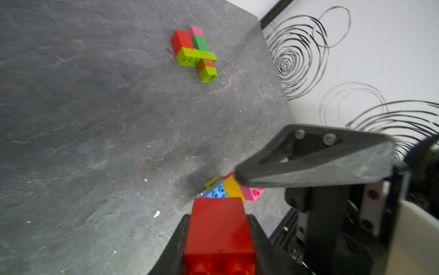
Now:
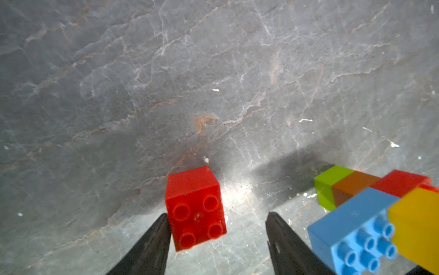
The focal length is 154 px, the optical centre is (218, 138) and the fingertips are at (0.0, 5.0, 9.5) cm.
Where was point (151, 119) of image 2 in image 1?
[115, 161]
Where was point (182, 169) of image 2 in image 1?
[132, 186]
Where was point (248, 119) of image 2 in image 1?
[166, 158]
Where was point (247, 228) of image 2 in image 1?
[171, 217]
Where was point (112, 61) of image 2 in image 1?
[97, 137]
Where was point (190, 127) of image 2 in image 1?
[136, 164]
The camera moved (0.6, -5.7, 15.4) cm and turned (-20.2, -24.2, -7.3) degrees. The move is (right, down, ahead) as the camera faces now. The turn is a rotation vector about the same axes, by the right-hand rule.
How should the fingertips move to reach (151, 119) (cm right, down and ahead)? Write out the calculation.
Match in image 1: (115, 161)
Lens distortion: small
With the camera's turn undone = (115, 161) rotated by (20.2, 24.2, 7.3) degrees = (193, 98)
Shift in x = 193 - 151 = 42 px
Pixels from centre = 193 - 218 = -25 px
Depth = (focal length × move right - pixels from centre × move ahead) / shift = (154 × 0.6 - (-25) × 15.4) / 42 = (92.4 - (-385)) / 42 = 477.4 / 42 = 11.4 cm
Right of the camera = (x - centre x) × depth / focal length = (151 - 218) × 11.4 / 154 = -5.0 cm
Down from the camera = (y - centre y) × depth / focal length = (119 - 138) × 11.4 / 154 = -1.4 cm
From the fingertips = (right, down, depth) - fingertips = (-5.0, -1.4, 11.4) - (0.0, 5.0, 9.5) = (-5.0, -6.4, 1.9) cm
Between the fingers? no
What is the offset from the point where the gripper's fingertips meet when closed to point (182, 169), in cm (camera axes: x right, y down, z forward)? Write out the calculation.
Match in image 1: (132, 186)
Lens distortion: small, but non-square pixels can throw off triangulation
Depth ≈ 12.2 cm
Right of the camera ≈ -2.8 cm
Down from the camera ≈ 2.3 cm
From the fingertips = (right, down, depth) - fingertips = (-2.8, 2.3, 12.2) - (0.0, 5.0, 9.5) = (-2.8, -2.7, 2.7) cm
Between the fingers? no
